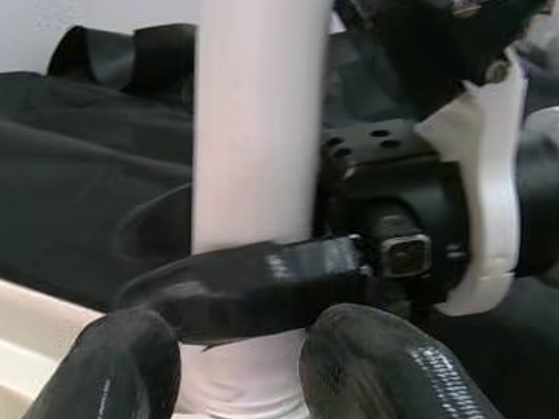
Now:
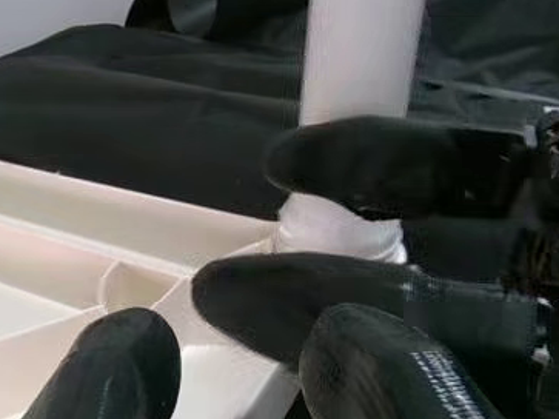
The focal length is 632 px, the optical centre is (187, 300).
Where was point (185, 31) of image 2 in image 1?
[105, 82]
